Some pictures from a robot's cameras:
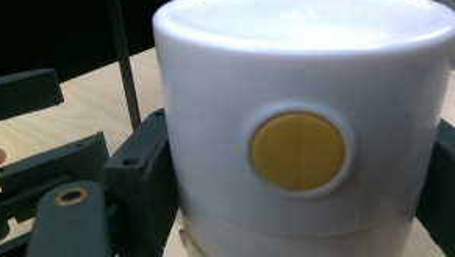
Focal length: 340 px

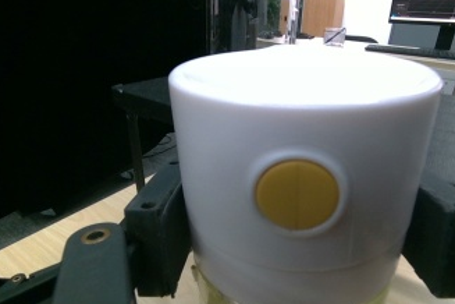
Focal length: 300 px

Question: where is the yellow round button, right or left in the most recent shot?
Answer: right

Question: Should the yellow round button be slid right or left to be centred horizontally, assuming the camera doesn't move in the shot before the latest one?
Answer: left

